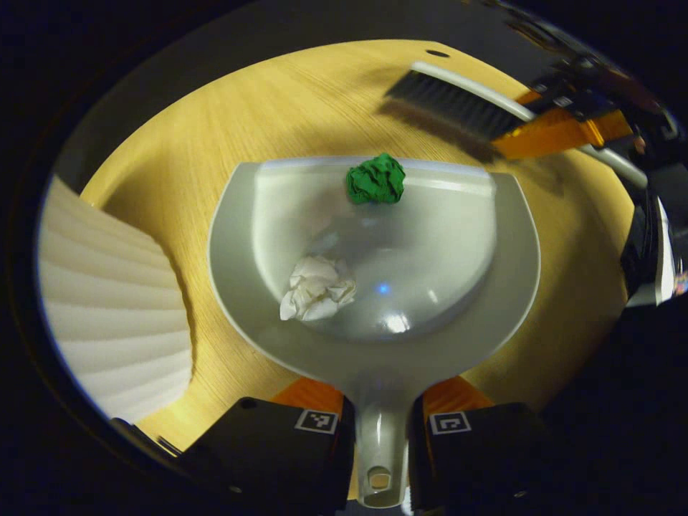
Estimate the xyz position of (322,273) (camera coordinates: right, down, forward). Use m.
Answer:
(-0.015, 0.011, 0.149)

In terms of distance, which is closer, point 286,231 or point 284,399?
point 284,399

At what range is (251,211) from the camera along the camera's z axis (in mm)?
160

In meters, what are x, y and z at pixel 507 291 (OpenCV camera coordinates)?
(0.104, 0.025, 0.117)

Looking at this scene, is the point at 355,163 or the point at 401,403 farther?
the point at 355,163

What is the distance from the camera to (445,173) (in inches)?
5.66

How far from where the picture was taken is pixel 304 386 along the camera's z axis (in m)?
0.096

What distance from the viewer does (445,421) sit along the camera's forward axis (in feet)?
0.186

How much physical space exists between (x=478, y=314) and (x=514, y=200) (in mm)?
99

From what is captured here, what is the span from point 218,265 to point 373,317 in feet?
0.352

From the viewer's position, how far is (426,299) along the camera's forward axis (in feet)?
0.477

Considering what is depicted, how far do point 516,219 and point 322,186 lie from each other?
0.144 metres

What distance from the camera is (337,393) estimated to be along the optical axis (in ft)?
0.298

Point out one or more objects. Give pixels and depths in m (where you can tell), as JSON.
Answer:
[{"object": "grey dustpan", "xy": [423, 236], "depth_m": 0.153}, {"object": "crumpled green paper ball", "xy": [375, 179]}, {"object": "wooden desktop", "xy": [266, 122]}, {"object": "white ribbed garbage bin", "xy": [115, 301]}, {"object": "crumpled white paper ball", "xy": [316, 288]}]

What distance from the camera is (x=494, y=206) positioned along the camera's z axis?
0.470 ft

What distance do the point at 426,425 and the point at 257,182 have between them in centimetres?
19.9

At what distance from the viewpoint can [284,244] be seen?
0.161 meters

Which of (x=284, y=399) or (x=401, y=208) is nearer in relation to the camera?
(x=284, y=399)
